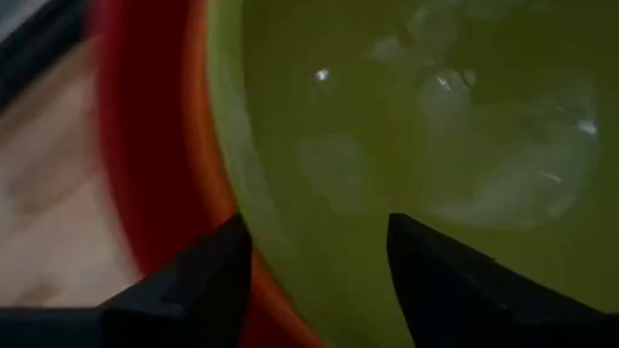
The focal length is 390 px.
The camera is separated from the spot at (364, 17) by 15cm.
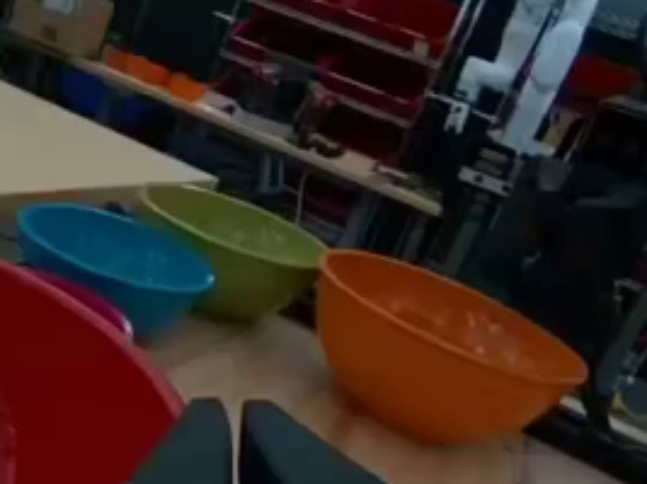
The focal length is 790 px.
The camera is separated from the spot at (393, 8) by 473cm.
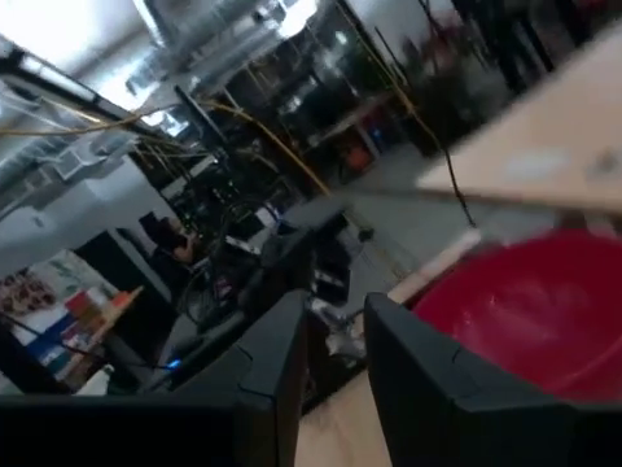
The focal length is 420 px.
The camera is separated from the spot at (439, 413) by 7cm.
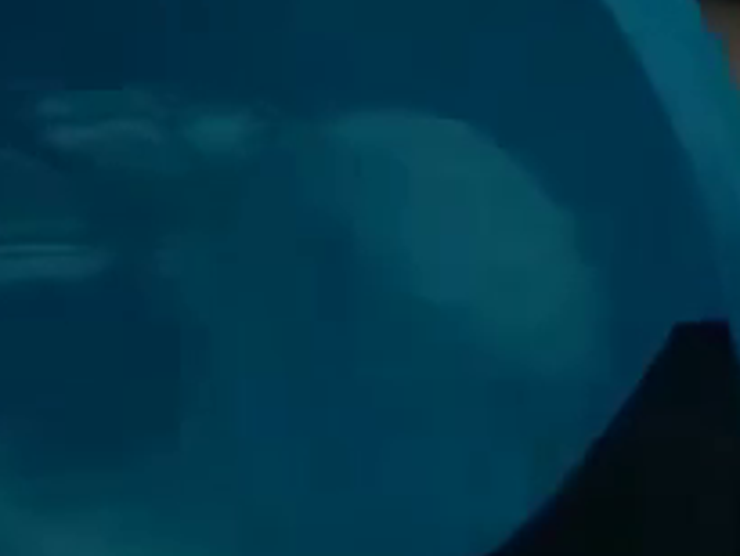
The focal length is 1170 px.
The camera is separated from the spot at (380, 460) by 15cm.
